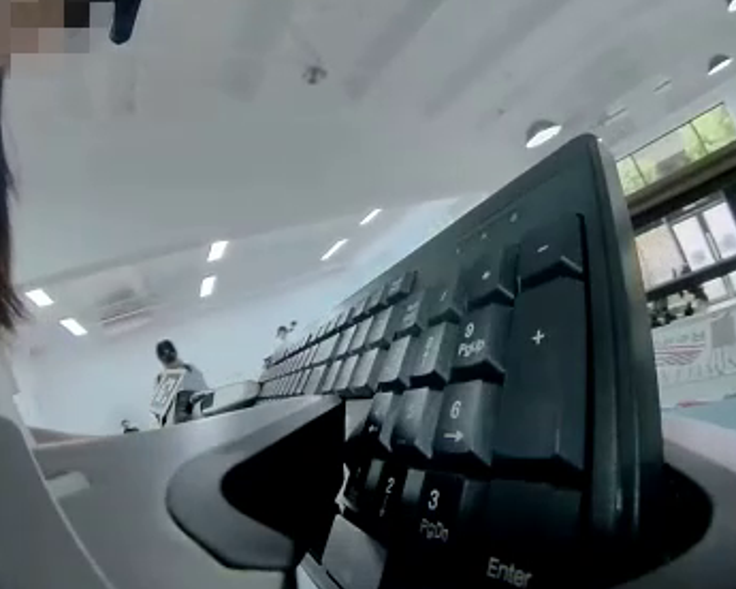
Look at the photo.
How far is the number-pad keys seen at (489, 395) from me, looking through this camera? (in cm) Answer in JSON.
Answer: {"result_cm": 8.4}
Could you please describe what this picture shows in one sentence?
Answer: A black keyboard is seen close up and tilted in a bright indoor room with ceiling lights, windows on the right and a person in the background.
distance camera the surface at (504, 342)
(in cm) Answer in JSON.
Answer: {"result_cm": 9.0}
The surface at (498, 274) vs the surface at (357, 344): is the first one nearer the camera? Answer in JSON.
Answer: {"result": true}
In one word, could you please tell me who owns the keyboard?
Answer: Unknown
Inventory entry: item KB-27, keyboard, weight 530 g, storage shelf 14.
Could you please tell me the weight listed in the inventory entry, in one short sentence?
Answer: The listed weight is 530 g.
